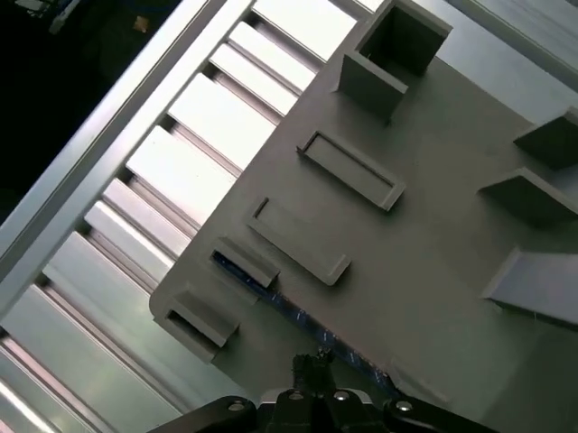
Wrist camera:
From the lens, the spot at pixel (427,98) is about 19.4 cm away.
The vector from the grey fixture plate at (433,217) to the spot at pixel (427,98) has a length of 6.5 cm.
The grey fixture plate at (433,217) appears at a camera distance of 19.0 cm.
